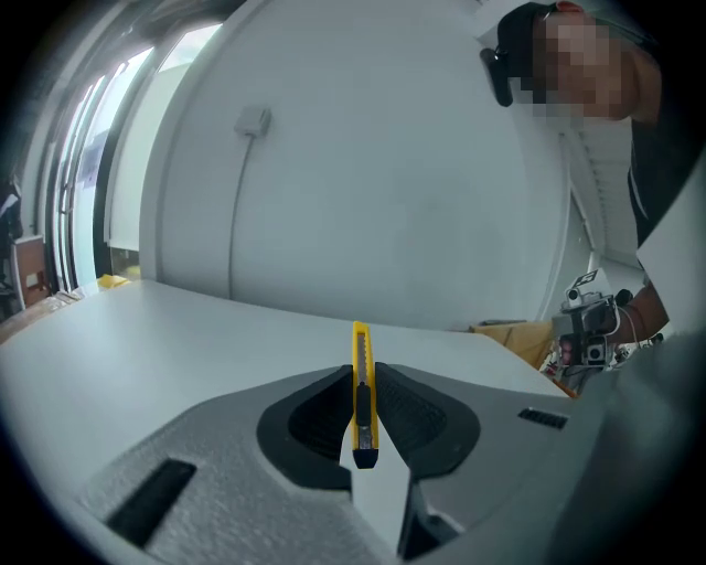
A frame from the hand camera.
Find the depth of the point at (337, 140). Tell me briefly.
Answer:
Roughly 38.5 centimeters from the viewpoint.
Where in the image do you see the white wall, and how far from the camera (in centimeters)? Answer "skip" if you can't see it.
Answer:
(364, 167), 42.3 centimeters
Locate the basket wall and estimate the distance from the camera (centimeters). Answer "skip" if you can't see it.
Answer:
skip
